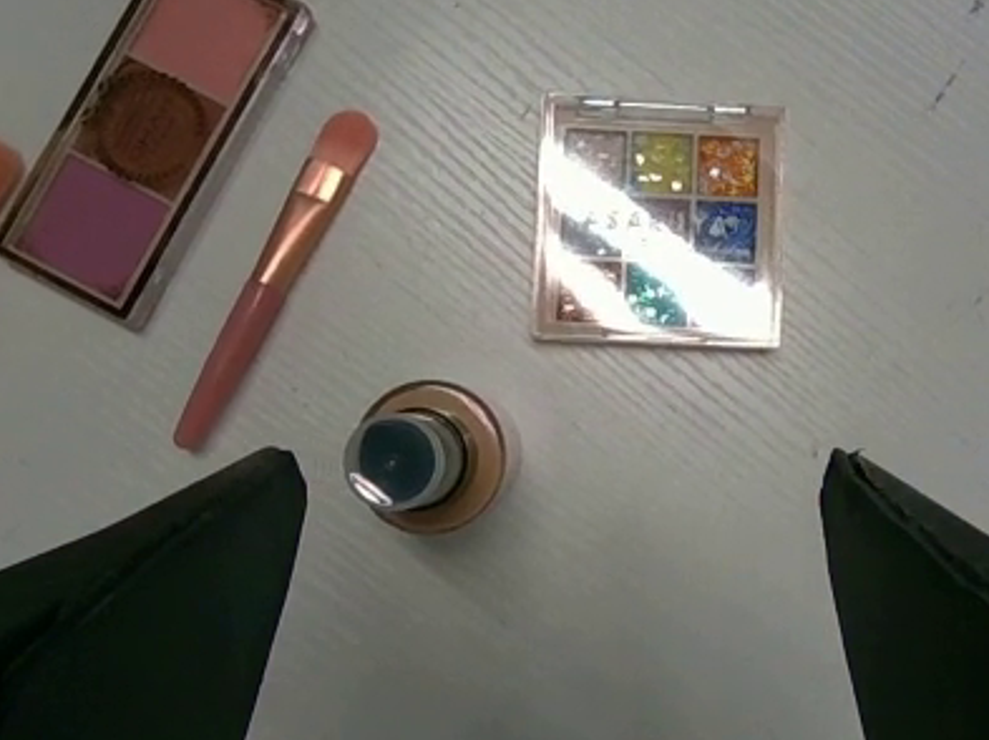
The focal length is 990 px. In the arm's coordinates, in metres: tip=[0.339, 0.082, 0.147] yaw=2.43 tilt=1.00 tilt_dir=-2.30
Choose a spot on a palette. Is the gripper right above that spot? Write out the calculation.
Palette: pixel (660, 195)
Spot straight below the gripper: (566, 476)
Error right in the picture ~ 0.026 m
Error up in the picture ~ 0.082 m
Picture right, in the arm's axes = (cos(yaw), sin(yaw)) = (cos(2.43), sin(2.43)) = (-0.757, 0.653)
Picture up, in the arm's axes = (-sin(yaw), cos(yaw)) = (-0.653, -0.757)
Move = error right * picture right + error up * picture up = 0.026 * (-0.757, 0.653) + 0.082 * (-0.653, -0.757) = (-0.073, -0.045) m
Target = tip + move = (0.339, 0.082) + (-0.073, -0.045) = (0.266, 0.037) m
Length of the move = sqrt((-0.073)**2 + (-0.045)**2) = 0.086 m
Lined up (within 0.02 m)? 0.086 >= 0.02, so no
